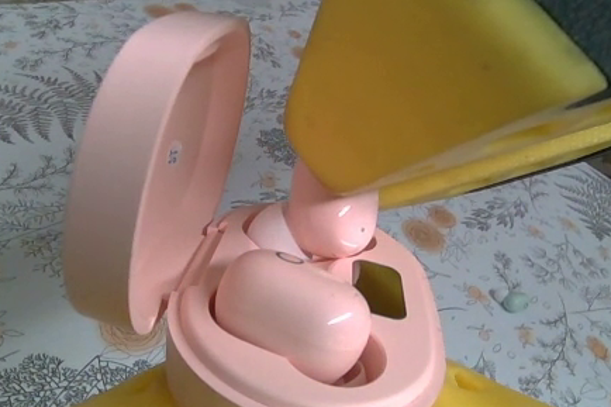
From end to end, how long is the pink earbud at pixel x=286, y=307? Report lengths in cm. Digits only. 2.2
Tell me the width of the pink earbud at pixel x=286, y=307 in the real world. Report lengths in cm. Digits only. 1.3
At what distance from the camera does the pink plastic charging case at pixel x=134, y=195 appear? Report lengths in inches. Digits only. 2.9
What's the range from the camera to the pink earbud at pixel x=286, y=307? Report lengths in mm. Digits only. 72
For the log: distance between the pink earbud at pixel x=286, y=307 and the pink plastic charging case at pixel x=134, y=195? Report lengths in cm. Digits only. 2.6
